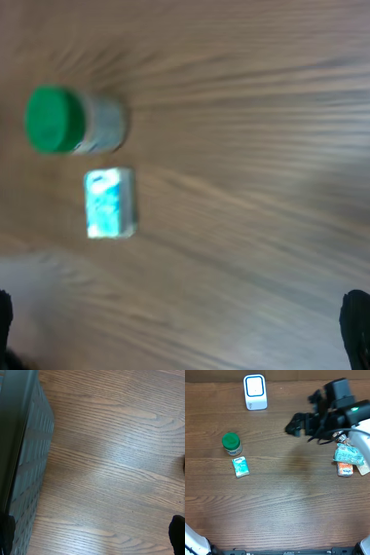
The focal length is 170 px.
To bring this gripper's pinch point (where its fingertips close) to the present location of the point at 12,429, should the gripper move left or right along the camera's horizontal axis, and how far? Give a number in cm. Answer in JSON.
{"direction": "left", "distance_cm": 4.5}

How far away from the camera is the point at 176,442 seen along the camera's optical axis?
14.54 inches

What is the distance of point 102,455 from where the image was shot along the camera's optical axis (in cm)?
37.2

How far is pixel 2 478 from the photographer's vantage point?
3.91 inches

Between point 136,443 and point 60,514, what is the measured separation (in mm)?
238

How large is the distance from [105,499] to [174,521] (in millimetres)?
296

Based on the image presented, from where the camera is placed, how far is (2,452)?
0.323 ft

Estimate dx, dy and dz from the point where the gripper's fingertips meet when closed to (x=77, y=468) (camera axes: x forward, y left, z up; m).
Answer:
(0.279, 0.031, 0.021)

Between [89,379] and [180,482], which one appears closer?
[89,379]

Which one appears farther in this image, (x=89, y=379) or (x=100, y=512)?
(x=100, y=512)

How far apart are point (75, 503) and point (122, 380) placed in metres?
0.29

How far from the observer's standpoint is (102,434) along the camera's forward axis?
367 millimetres

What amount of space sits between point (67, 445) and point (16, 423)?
0.27 metres

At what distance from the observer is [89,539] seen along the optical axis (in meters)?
0.39

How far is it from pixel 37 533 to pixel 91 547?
13.3 cm

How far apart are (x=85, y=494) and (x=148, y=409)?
0.23 meters

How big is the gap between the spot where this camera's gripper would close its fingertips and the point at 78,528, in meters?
0.32

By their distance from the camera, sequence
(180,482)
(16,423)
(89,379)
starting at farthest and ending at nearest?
(180,482) → (89,379) → (16,423)

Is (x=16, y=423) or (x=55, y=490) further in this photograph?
(x=55, y=490)

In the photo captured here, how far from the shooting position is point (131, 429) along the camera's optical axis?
14.41 inches

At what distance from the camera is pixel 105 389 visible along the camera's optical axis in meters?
0.36

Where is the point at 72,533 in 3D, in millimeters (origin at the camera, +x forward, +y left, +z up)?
(392, 47, -167)

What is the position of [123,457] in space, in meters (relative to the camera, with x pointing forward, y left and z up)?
(0.372, -0.069, 0.011)

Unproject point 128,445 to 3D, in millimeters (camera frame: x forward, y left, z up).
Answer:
(370, -80, 37)

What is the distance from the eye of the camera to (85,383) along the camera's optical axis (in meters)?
0.35

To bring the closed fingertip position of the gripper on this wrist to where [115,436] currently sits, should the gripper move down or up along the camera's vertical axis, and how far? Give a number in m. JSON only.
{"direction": "up", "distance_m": 0.091}

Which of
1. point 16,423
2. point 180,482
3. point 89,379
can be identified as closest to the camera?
point 16,423
